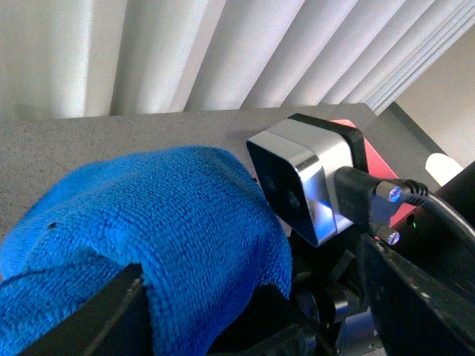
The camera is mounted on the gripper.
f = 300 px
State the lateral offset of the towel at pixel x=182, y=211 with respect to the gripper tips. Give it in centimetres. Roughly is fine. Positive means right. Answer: -3
